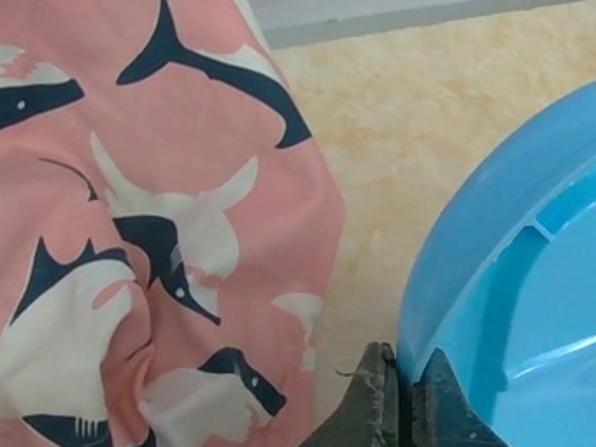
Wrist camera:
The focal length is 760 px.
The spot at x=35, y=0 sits 0.360 m from the camera.
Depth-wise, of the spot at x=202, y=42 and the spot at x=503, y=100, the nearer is the spot at x=202, y=42.
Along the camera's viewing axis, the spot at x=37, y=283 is 0.316 m out.
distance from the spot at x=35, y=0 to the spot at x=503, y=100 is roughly 0.370 m
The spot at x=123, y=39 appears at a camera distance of 0.390 m.
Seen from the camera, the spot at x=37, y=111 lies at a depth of 0.386 m.
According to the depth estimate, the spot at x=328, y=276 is 0.411 m from the camera.
